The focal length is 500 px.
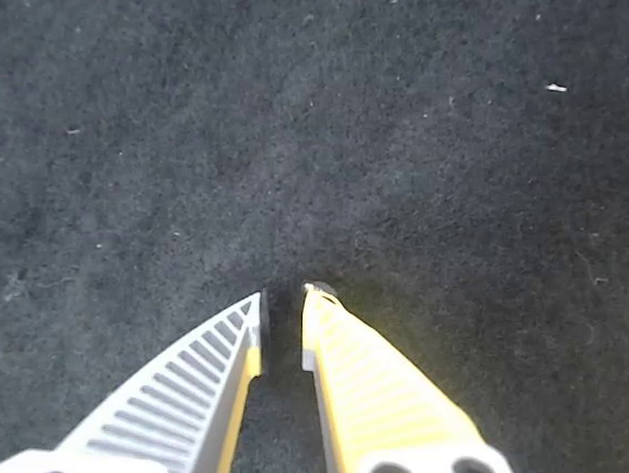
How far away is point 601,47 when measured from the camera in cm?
12.4

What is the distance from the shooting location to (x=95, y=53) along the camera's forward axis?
0.119m

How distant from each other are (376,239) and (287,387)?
4.5cm

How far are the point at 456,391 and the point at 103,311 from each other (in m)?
0.094

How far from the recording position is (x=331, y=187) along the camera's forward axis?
0.125 metres

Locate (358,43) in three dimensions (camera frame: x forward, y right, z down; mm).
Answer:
(122, 11, -47)

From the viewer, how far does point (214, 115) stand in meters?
0.122

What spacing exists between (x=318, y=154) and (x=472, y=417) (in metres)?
0.080

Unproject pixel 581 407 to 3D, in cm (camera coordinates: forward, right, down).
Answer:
(13.5, 7.0, 4.5)

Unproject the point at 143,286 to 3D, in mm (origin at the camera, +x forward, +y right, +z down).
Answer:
(126, -44, 13)

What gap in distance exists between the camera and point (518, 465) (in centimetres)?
13.6

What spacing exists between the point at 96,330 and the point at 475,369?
99 mm

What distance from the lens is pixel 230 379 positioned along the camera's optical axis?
9.6cm

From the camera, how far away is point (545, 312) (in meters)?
0.131

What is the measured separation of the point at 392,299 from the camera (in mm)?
129

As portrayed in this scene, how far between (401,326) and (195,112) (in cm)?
7.5

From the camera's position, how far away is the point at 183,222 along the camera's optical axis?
4.92 inches

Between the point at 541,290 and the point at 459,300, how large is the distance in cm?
2.1
